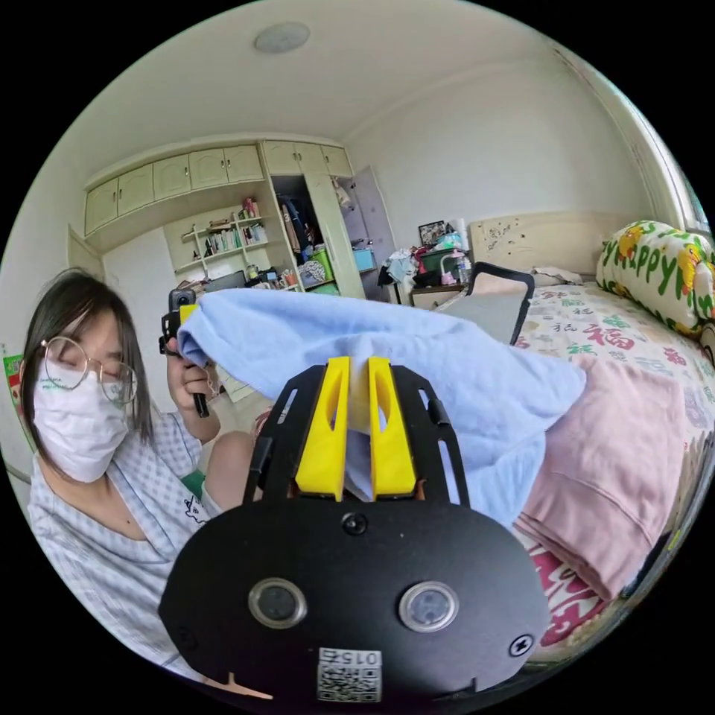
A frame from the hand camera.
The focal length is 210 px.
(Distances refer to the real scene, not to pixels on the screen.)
* **pixel (x=312, y=209) → pixel (x=211, y=247) length:** 1.29 meters.
* **less depth (pixel (x=307, y=258) vs pixel (x=515, y=321)):** Pixel (x=515, y=321).
* **depth at pixel (x=211, y=247):** 1.85 meters.
* **distant one of pixel (x=407, y=395), pixel (x=312, y=209):** Pixel (x=312, y=209).
* **pixel (x=515, y=321) / pixel (x=307, y=258) distance:** 2.29 meters.
* **pixel (x=213, y=281) camera range:** 1.92 meters.
* **pixel (x=411, y=299) to pixel (x=407, y=395) straight line:** 2.24 meters.
* **estimated depth of pixel (x=411, y=299):** 2.15 meters.
